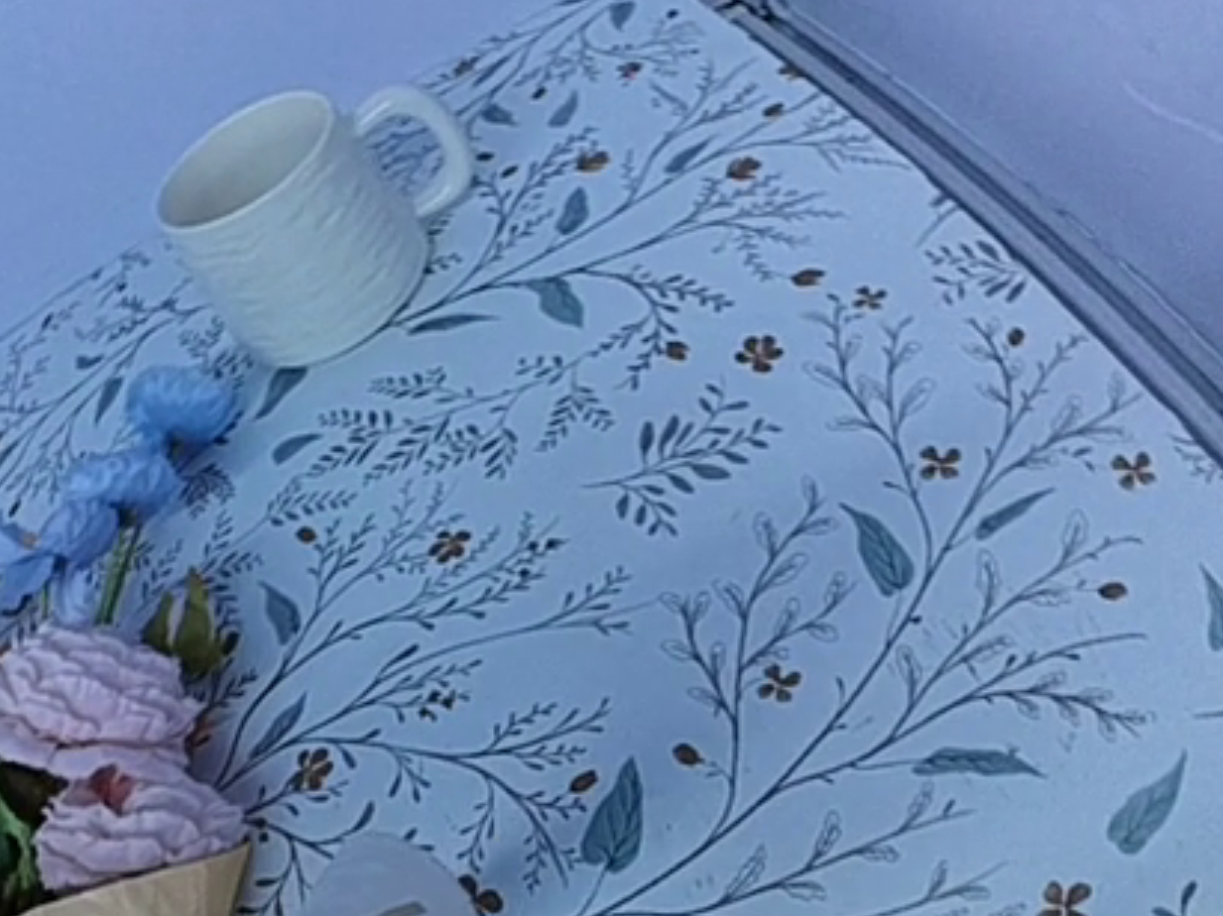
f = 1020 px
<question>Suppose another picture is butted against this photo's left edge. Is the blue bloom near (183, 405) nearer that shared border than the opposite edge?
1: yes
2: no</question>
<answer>1</answer>
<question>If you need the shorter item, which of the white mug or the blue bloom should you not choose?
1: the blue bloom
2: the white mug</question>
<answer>2</answer>
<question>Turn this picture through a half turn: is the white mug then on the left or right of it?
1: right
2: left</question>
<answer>1</answer>
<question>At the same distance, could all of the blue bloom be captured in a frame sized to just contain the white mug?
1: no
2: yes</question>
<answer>2</answer>
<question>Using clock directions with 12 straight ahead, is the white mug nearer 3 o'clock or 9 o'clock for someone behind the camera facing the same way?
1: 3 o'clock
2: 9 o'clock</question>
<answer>2</answer>
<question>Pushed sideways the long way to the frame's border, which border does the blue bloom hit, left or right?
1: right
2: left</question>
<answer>1</answer>
